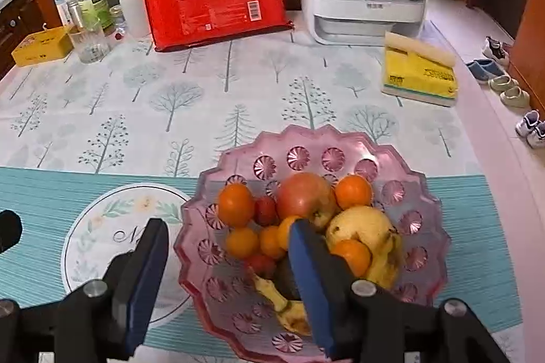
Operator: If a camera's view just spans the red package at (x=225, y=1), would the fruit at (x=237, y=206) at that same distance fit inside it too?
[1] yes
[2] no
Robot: 1
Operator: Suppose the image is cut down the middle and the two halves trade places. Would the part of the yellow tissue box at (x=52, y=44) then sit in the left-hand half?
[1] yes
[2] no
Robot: 2
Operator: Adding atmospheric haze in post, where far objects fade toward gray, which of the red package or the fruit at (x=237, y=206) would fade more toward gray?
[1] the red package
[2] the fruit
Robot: 1
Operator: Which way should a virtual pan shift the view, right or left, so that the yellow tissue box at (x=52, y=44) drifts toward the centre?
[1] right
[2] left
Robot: 2
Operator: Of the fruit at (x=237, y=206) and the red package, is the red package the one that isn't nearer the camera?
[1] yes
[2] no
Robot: 1
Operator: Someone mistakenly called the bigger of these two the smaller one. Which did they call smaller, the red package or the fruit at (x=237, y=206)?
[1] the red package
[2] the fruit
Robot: 1
